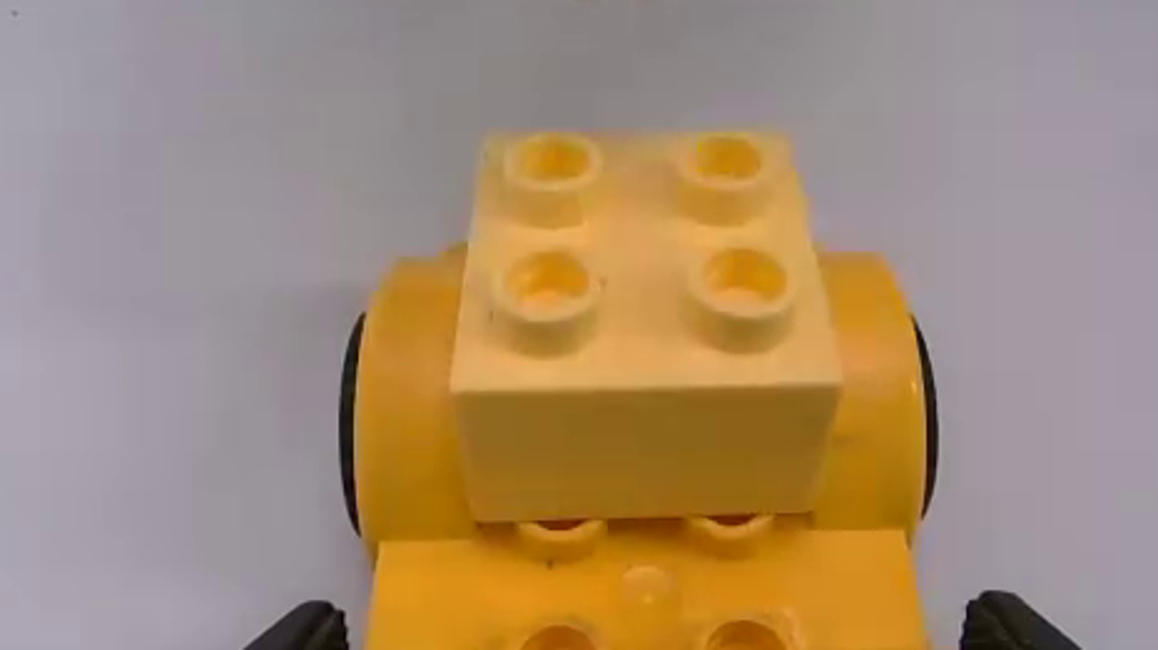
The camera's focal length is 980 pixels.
<question>How far does the camera sit from the pale yellow block? Round it.</question>
<answer>Somewhere near 0.09 m.</answer>
<question>Hey, how wide's the pale yellow block? Round it.</question>
<answer>It's about 0.03 m across.</answer>
